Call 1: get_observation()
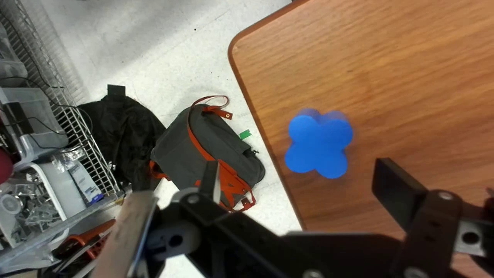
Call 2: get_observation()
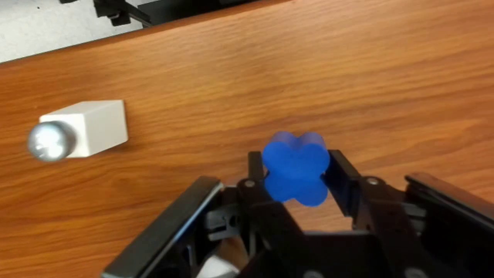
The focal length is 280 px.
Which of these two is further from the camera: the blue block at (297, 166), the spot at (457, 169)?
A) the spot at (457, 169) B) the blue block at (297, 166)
A) the spot at (457, 169)
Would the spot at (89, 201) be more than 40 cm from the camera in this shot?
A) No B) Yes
A) No
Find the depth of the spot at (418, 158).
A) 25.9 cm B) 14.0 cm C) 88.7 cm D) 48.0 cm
A) 25.9 cm
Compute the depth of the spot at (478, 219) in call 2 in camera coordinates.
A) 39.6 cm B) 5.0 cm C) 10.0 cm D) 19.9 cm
C) 10.0 cm
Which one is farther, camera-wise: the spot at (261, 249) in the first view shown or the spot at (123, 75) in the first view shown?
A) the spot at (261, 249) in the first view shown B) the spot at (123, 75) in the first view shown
B) the spot at (123, 75) in the first view shown
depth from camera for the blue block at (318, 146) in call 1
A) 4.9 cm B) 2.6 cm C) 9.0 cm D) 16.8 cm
D) 16.8 cm
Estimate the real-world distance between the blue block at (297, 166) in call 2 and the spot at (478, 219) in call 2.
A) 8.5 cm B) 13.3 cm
A) 8.5 cm
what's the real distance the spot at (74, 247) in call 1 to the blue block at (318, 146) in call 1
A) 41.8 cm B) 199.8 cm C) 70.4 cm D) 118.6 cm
D) 118.6 cm
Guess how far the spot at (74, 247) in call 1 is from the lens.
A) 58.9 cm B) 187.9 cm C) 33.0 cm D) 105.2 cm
D) 105.2 cm
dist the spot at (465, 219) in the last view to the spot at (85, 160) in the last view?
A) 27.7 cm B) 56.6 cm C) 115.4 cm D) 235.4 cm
A) 27.7 cm
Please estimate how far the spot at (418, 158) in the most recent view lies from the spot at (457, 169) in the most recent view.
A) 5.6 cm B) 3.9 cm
B) 3.9 cm
